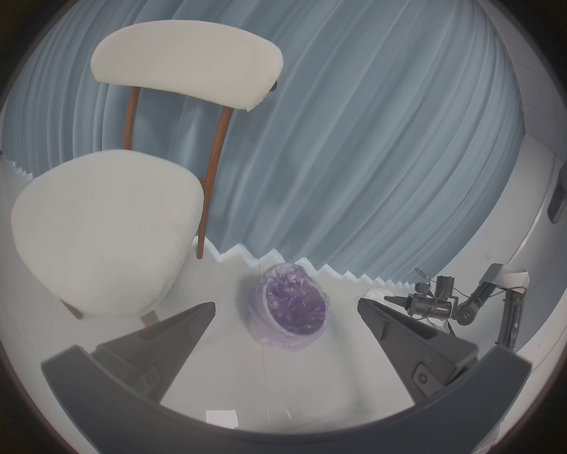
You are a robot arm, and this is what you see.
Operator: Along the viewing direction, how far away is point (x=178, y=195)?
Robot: 9.6 inches.
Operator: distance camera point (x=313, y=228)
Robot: 28.2 inches.
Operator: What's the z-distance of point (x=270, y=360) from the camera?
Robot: 18.4 inches.
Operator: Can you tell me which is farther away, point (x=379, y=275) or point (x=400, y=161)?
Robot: Point (x=379, y=275).
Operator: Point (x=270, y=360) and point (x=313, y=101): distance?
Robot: 36.5 inches.
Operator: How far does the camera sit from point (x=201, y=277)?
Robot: 24.0 inches.
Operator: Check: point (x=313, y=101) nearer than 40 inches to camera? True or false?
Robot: True.
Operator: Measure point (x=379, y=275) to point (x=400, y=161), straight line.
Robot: 37.5 inches.
